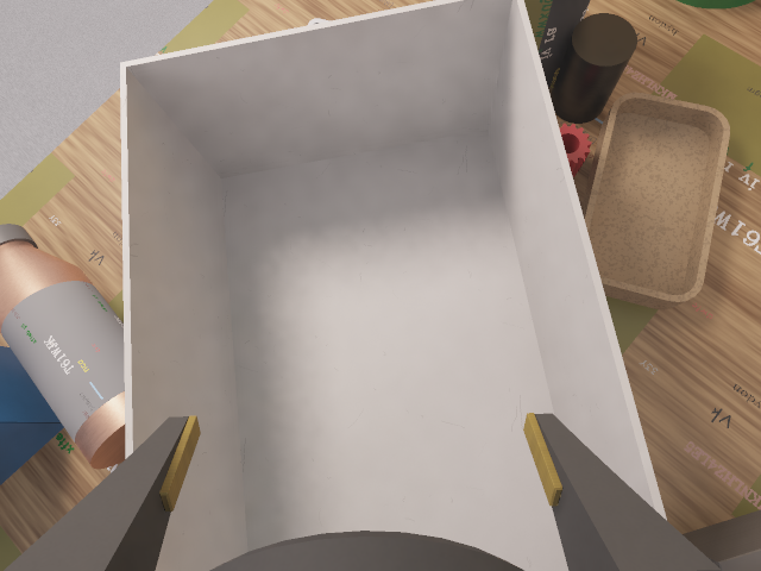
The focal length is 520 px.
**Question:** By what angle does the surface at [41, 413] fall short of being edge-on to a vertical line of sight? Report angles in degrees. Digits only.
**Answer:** 0

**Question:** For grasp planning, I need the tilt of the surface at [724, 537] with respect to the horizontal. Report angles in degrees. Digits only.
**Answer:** 90

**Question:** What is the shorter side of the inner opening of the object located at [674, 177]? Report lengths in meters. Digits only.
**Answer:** 0.060

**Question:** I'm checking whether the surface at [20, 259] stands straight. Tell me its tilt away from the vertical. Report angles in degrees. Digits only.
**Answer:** 51

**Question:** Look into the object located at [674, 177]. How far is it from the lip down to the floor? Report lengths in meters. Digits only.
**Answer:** 0.016

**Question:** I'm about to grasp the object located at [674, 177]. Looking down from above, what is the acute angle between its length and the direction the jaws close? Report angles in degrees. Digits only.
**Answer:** 72

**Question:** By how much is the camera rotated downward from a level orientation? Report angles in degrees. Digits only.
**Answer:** 74

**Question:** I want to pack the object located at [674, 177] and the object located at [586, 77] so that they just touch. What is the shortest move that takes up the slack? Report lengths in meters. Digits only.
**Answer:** 0.005

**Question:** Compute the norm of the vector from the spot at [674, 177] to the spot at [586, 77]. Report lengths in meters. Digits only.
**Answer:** 0.083

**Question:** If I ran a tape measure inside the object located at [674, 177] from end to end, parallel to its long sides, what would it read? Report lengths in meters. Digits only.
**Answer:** 0.116

